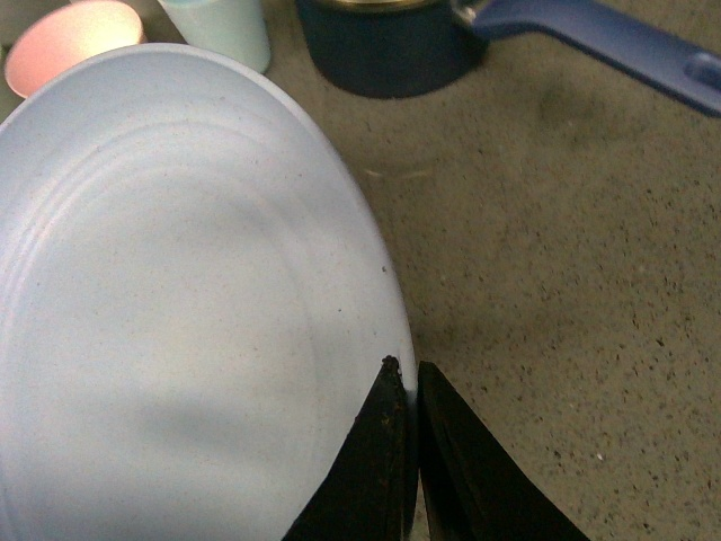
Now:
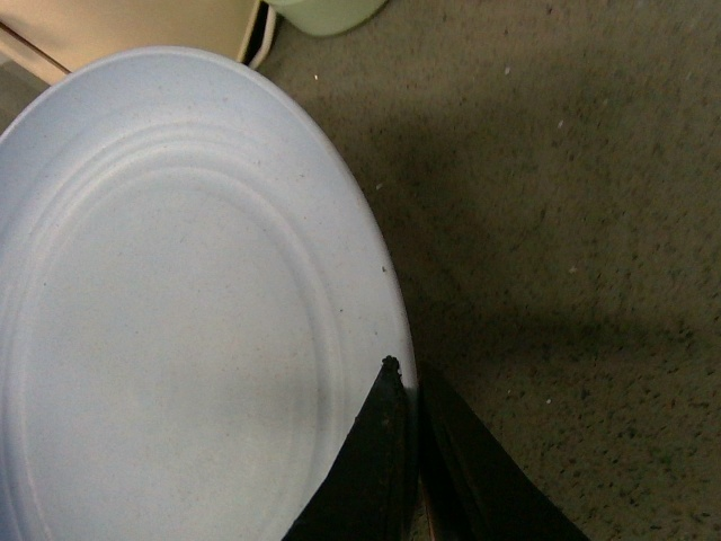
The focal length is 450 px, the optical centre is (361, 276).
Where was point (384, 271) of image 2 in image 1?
moved
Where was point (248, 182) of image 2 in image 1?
moved
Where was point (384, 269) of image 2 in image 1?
moved
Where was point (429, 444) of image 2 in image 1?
on the gripper
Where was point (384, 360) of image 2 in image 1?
on the gripper
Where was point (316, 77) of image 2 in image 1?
out of view
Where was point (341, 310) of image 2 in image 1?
moved
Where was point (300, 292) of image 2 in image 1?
moved
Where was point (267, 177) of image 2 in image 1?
moved
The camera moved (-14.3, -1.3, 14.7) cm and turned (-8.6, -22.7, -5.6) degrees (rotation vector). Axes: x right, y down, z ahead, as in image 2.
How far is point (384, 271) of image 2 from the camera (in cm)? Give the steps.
In image 1: it moved, so can't triangulate
Depth ~ 9.6 cm
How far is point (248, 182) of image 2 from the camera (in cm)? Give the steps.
In image 1: it moved, so can't triangulate
Depth ~ 14.7 cm
